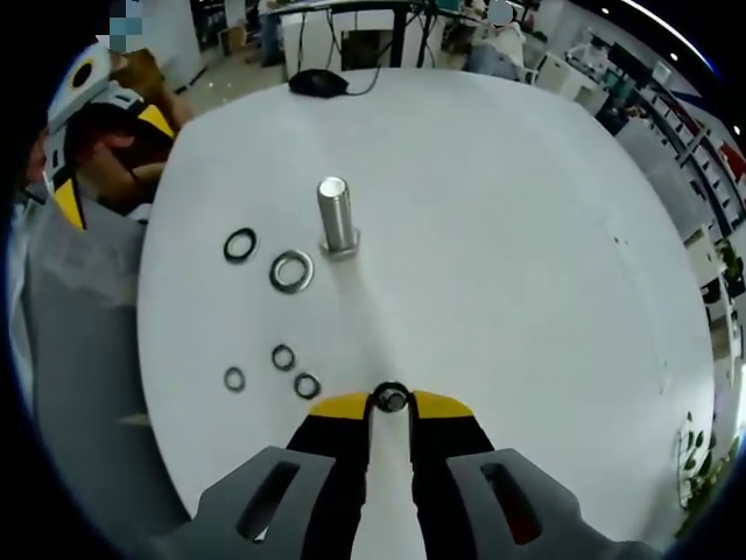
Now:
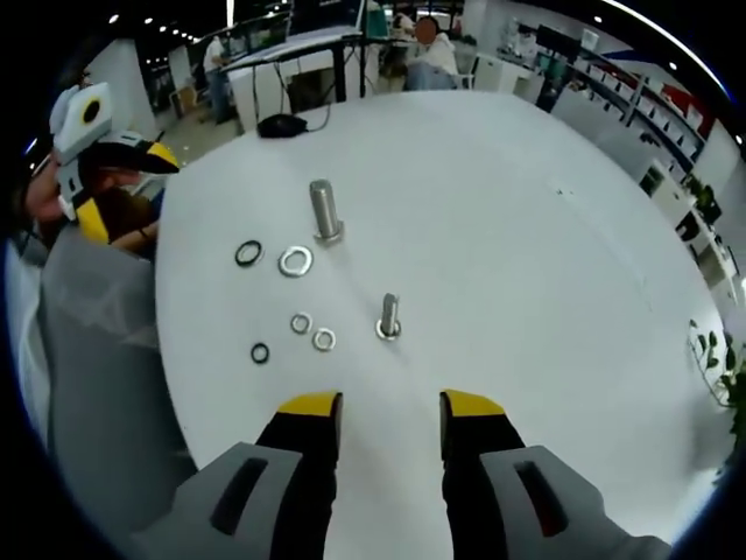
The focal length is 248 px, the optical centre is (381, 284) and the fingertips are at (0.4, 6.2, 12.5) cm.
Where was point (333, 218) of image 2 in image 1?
[347, 228]
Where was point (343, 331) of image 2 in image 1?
[332, 375]
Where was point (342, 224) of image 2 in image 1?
[357, 234]
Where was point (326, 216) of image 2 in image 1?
[338, 225]
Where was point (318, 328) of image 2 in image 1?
[303, 366]
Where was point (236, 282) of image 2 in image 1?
[220, 281]
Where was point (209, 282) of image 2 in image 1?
[192, 273]
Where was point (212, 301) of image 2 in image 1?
[193, 298]
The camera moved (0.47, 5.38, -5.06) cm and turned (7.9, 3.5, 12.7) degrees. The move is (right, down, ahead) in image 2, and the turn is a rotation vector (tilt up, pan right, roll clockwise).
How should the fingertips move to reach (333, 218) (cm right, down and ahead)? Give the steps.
Match in image 1: (347, 228)
Lens distortion: small
Corrected for the turn = (347, 228) rotated by (-7.9, -3.5, -12.7) degrees = (325, 273)
Disparity in y = 273 − 218 = 55 px
Pixels from centre = 273 − 284 = -11 px
Depth = (focal length × move down − pixels from centre × move ahead) ÷ disparity = (248 × 5.38 − (-11) × (-5.06)) ÷ 55 = (1334.24 − 55.66) ÷ 55 = 1278.58 ÷ 55 = 23.2 cm
Right of the camera ≈ -4.6 cm
Down from the camera ≈ -6.4 cm
Offset = (right, down, depth) − fingertips = (-4.6, -6.4, 23.2) − (0.4, 6.2, 12.5) = (-5.0, -12.6, 10.7) cm
Between the fingers? no
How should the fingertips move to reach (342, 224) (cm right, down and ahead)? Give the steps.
Match in image 1: (357, 234)
Lens distortion: small
Corrected for the turn = (357, 234) rotated by (-7.9, -3.5, -12.7) degrees = (336, 276)
Disparity in y = 276 − 224 = 52 px
Pixels from centre = 276 − 284 = -8 px
Depth = (focal length × move down − pixels from centre × move ahead) ÷ disparity = (248 × 5.38 − (-8) × (-5.06)) ÷ 52 = (1334.24 − 40.48) ÷ 52 = 1293.76 ÷ 52 = 24.9 cm
Right of the camera ≈ -4.1 cm
Down from the camera ≈ -6.2 cm
Offset = (right, down, depth) − fingertips = (-4.1, -6.2, 24.9) − (0.4, 6.2, 12.5) = (-4.5, -12.4, 12.4) cm
Between the fingers? no
